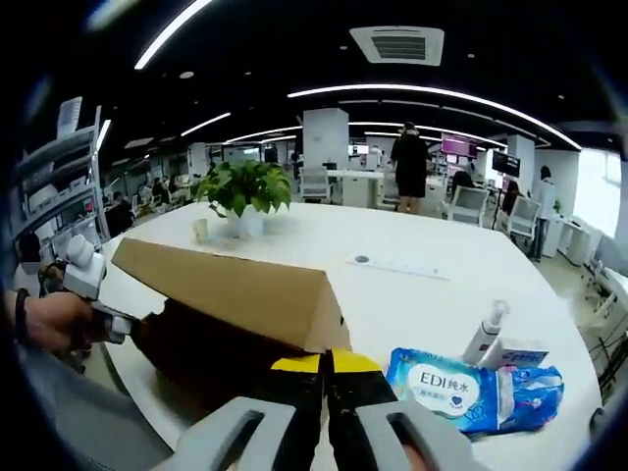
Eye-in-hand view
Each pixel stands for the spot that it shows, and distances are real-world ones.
spatial distance pixel column 444, row 238 to pixel column 314, row 172:
2.91 m
distance from camera to pixel column 419, row 194:
2.57 m
depth at pixel column 314, row 172:
3.27 m
more remote of pixel column 438, row 102 and pixel column 205, row 217:
pixel column 438, row 102
pixel column 171, row 200 → pixel column 419, row 194 length:
5.67 m
pixel column 444, row 238 camera depth:
0.73 m
pixel column 171, row 200 camera range:
4.32 m
distance camera to pixel column 364, row 212:
1.05 m
